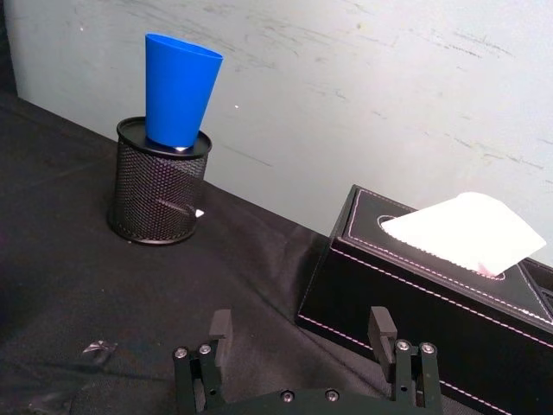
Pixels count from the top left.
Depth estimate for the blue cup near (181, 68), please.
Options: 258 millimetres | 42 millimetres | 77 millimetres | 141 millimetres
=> 258 millimetres
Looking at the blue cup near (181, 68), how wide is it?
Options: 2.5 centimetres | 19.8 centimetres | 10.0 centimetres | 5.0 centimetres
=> 5.0 centimetres
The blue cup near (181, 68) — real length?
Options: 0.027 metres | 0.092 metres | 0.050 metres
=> 0.092 metres
